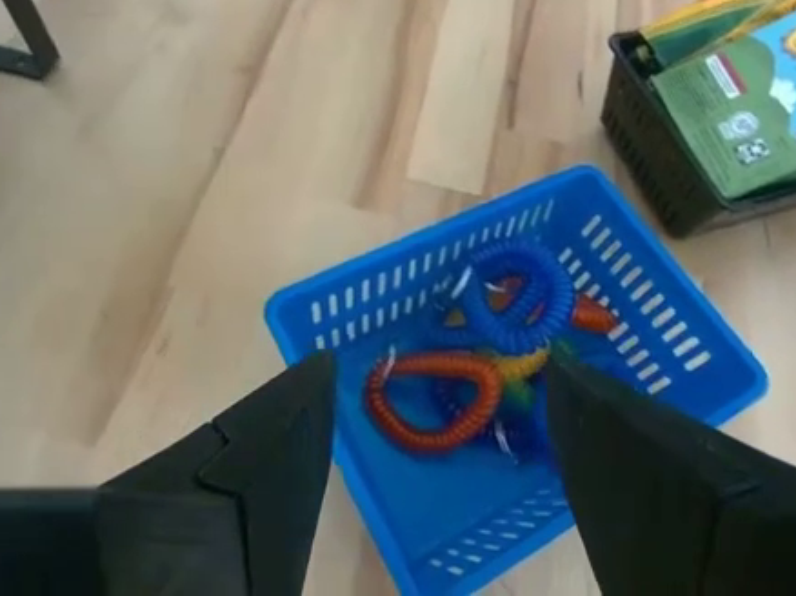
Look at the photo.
From the end effector fingertips to the blue tray at <675, 335> it is 17 cm.
The gripper's remaining advance to be level with the coils at <438, 395> is 12 cm.
